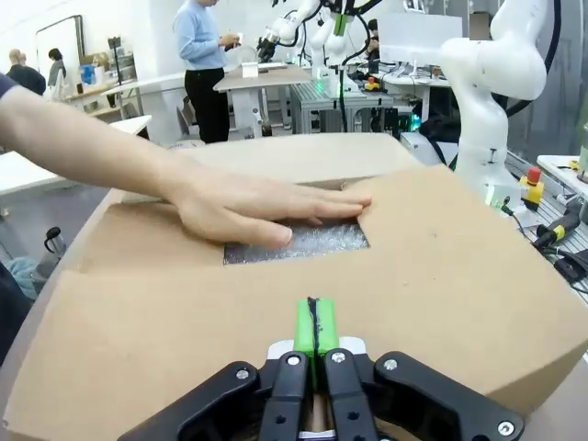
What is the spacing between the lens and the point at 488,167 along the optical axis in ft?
2.00

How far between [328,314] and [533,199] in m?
0.84

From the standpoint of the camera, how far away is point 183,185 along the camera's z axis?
25.2 centimetres

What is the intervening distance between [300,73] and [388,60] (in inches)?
24.23

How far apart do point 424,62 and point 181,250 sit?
2.20 meters

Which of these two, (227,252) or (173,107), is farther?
(173,107)

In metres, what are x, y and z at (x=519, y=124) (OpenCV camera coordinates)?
(2.443, -1.080, 2.874)

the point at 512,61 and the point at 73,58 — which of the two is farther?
the point at 73,58

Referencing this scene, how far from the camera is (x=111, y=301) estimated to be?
0.18 meters

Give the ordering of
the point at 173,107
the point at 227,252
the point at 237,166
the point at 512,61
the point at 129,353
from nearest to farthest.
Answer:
the point at 129,353 < the point at 227,252 < the point at 237,166 < the point at 512,61 < the point at 173,107

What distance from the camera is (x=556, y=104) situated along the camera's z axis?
227.9 centimetres

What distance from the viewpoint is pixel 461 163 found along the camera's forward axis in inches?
25.87

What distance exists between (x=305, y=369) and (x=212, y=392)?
30 mm

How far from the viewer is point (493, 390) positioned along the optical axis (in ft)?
0.40

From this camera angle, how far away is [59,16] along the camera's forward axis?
3547 millimetres

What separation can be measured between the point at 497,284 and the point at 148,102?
395.0cm

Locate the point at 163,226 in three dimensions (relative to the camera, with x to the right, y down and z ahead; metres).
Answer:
(-0.109, 0.001, 0.267)

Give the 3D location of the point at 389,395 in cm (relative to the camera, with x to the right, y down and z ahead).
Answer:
(3.0, 5.3, 9.1)

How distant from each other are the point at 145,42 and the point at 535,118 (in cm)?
430.4

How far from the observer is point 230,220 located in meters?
0.24

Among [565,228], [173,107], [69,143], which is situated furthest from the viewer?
[173,107]

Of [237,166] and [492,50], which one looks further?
[492,50]

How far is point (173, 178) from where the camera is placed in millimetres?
256
